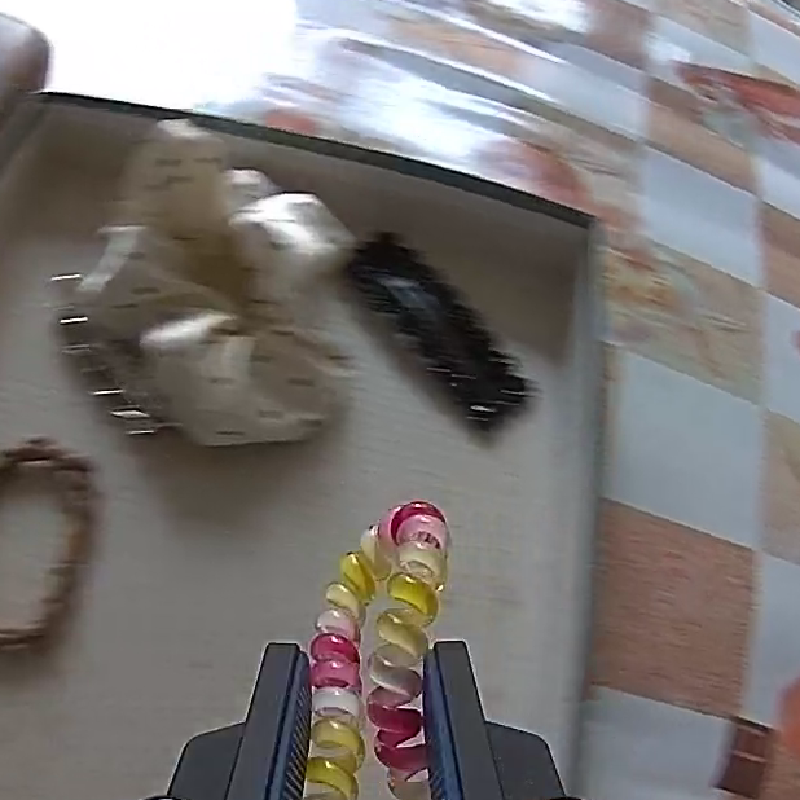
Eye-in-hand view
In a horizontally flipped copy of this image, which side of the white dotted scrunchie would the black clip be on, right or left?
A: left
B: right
A
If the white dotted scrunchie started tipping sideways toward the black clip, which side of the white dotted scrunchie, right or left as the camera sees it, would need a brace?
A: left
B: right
B
